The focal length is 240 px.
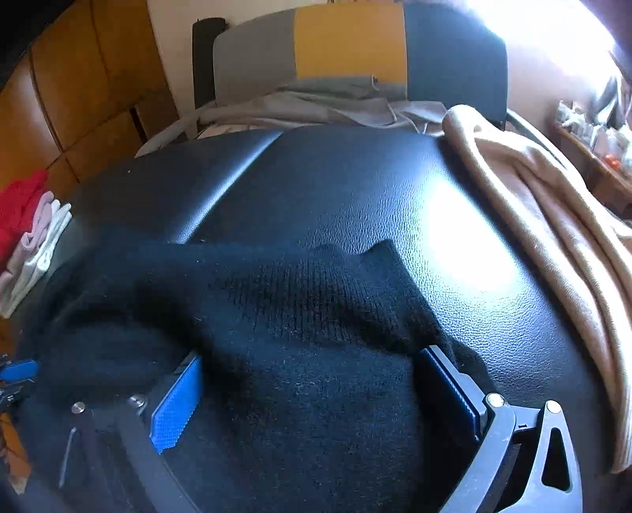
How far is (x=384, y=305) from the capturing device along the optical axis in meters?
0.117

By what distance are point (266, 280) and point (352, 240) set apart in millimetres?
81

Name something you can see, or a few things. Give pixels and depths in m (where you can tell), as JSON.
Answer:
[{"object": "sweater", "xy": [308, 316], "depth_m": 0.116}, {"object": "chair", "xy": [348, 43]}, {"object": "beige garment", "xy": [553, 221]}]

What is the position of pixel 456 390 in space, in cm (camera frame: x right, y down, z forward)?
(5.4, 4.4, 7.3)

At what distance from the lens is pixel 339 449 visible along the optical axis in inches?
3.14

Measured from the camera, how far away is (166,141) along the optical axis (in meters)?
0.625

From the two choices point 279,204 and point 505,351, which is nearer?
point 505,351

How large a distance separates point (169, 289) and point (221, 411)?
72 millimetres

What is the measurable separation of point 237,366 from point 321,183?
18.9 cm

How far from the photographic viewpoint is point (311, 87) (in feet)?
1.966

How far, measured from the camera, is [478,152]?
19.8cm

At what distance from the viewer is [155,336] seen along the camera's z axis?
114 millimetres

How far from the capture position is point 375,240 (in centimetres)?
17.6

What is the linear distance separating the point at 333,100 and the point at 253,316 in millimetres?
709

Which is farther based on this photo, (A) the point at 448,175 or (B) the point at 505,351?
(A) the point at 448,175

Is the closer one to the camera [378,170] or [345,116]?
[378,170]

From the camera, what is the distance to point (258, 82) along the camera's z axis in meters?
0.691

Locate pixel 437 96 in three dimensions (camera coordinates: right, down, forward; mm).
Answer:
(403, -585, 559)
